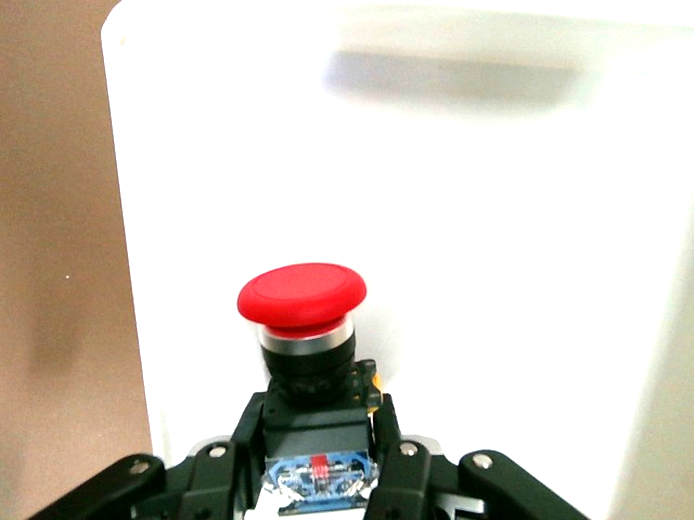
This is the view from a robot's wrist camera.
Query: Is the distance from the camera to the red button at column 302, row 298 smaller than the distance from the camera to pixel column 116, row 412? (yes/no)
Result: Yes
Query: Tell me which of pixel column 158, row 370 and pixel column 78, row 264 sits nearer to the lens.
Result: Pixel column 158, row 370
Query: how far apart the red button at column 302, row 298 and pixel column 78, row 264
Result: About 234 mm
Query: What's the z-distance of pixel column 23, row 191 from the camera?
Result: About 263 mm
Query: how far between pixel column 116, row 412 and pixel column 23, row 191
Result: About 175 mm
